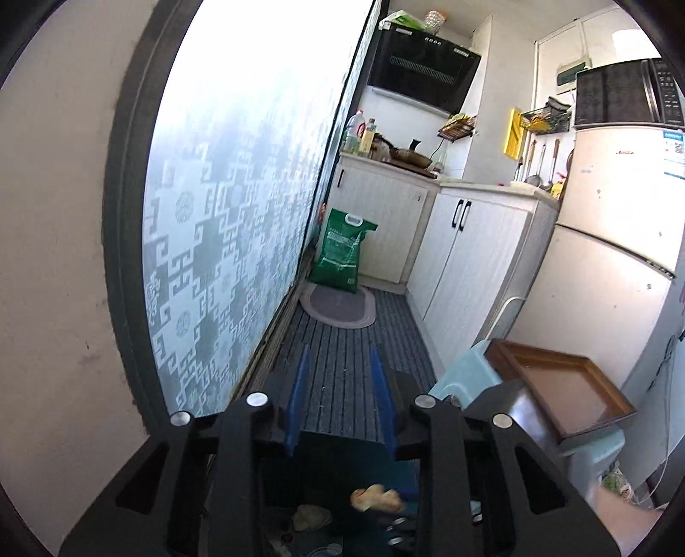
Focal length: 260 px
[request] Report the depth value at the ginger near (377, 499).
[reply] 0.170 m.
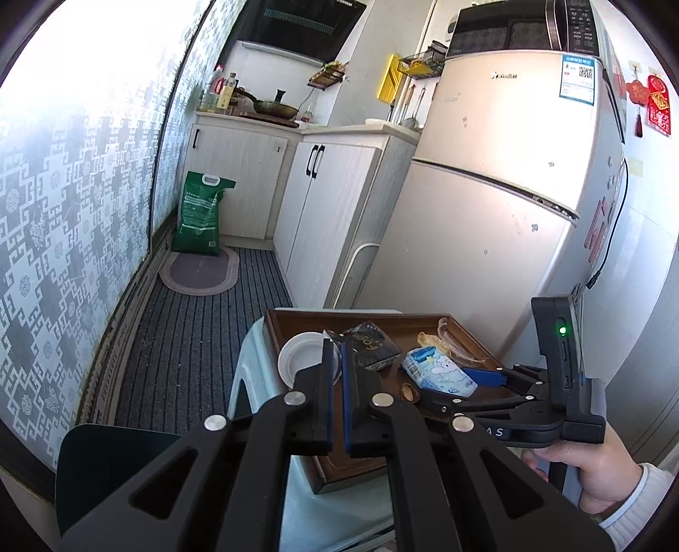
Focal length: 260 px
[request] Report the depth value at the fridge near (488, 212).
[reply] 0.359 m.
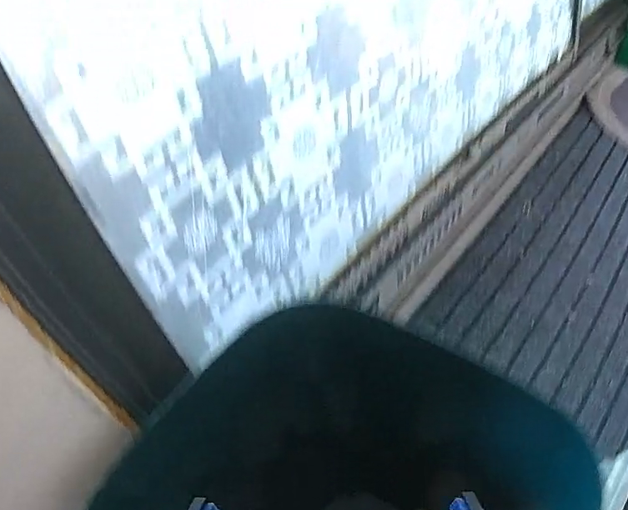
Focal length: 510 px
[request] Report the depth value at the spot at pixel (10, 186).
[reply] 0.216 m.
